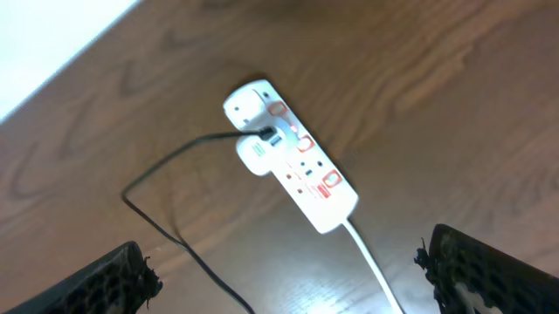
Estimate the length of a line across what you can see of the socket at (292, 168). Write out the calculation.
Physical size ≈ 20.8 cm
Edges: (233, 93), (338, 225)
Size in the image = √((338 - 233)² + (225 - 93)²) = 169 px
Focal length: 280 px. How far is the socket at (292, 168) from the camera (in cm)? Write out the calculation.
Depth = focal length × physical size / size in the image = 280 × 20.8 / 169 = 34.5 cm
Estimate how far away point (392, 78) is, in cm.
36.0
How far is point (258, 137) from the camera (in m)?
0.322
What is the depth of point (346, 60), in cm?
36.8
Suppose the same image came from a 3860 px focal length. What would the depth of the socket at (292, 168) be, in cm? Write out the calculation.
Depth = focal length × physical size / size in the image = 3860 × 20.8 / 169 = 475.1 cm
